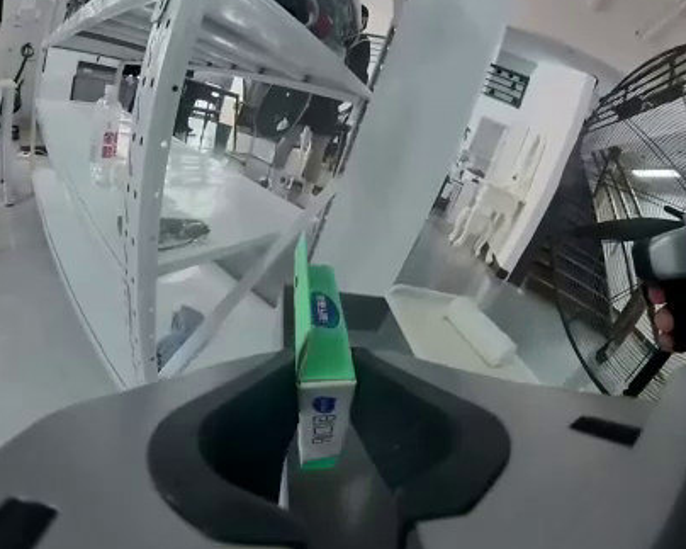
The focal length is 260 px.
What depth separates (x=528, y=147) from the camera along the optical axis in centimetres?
220.2

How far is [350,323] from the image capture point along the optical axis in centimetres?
31.7

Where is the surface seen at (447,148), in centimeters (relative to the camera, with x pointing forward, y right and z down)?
(48.7, 23.0, -26.0)

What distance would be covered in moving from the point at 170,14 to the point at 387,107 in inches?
18.33

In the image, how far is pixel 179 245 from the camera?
0.408m

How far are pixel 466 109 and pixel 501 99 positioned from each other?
219.43 inches

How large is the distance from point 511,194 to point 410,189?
7.578 ft

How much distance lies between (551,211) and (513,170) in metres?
0.750

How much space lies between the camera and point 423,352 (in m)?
0.242

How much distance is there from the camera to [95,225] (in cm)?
33.7

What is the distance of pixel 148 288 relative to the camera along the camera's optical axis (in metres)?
0.297

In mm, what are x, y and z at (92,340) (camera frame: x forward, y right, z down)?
(589, -751, 245)

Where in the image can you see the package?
[323, 369]

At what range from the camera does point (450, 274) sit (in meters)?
2.160

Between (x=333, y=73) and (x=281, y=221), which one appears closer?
(x=333, y=73)

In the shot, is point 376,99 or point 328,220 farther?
point 328,220

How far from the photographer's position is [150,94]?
0.168m
